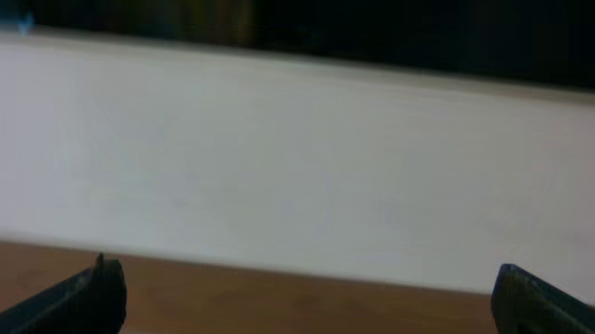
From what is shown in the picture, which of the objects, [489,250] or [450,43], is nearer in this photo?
[450,43]

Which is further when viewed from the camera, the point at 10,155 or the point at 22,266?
the point at 10,155

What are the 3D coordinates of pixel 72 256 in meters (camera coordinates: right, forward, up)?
(-0.392, 0.664, -0.157)

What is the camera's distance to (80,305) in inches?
3.15

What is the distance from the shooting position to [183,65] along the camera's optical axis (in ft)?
2.02

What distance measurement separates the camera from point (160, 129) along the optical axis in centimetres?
64.4

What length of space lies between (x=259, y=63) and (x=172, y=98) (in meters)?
0.16

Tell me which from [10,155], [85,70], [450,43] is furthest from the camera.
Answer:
[10,155]

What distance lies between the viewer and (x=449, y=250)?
25.74 inches

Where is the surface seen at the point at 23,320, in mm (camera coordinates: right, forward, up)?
(-47, 66, -27)

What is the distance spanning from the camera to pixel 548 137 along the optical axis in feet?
1.95

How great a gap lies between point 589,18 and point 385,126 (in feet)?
1.18

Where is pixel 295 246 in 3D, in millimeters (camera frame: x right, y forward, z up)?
(-2, 675, -142)

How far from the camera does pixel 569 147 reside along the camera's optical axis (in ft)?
1.96

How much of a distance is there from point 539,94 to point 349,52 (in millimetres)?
313

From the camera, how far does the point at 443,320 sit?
589mm

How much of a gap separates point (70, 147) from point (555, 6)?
84.2 cm

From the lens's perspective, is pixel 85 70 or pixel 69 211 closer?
pixel 85 70

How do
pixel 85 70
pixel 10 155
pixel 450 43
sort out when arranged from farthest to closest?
pixel 10 155, pixel 85 70, pixel 450 43

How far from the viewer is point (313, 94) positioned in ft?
2.00

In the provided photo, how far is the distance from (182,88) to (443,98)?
1.418 ft

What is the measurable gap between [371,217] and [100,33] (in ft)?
1.81

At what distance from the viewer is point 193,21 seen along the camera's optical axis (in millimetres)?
602
